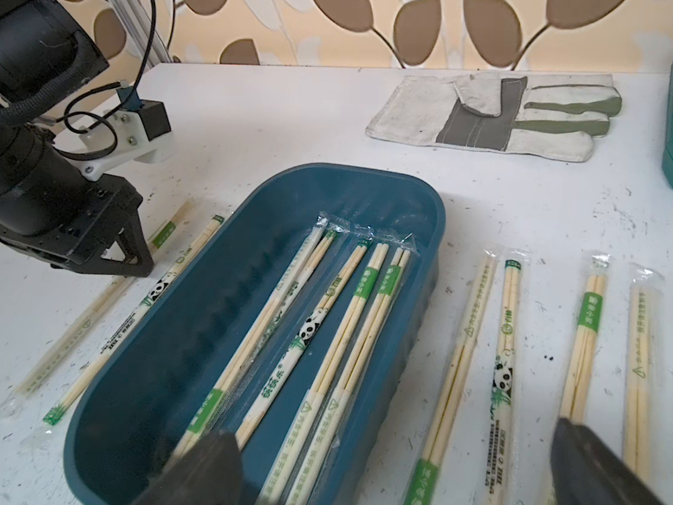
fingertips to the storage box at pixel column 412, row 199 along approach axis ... 227 millimetres
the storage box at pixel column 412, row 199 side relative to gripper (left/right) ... Right
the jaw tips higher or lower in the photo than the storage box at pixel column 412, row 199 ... Lower
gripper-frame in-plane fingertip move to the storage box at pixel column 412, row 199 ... Right: 17 millimetres, then down: 35 millimetres
